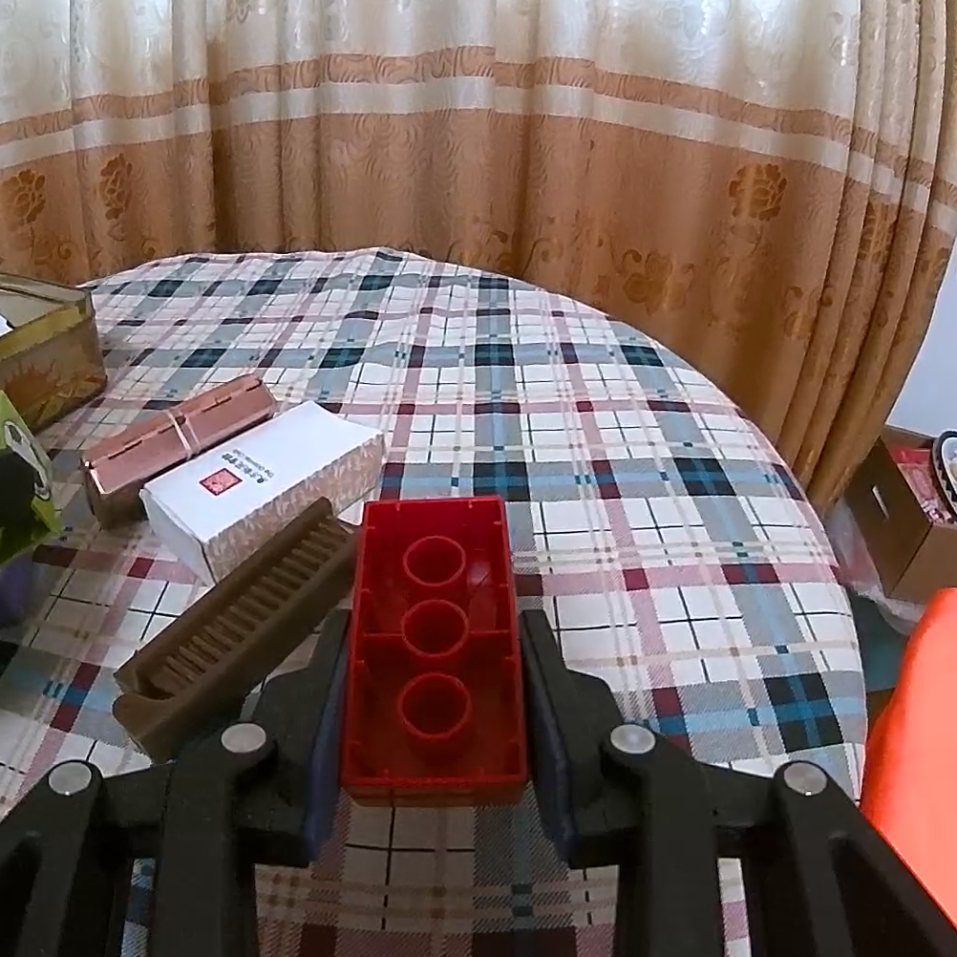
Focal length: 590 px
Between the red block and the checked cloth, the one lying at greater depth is the checked cloth.
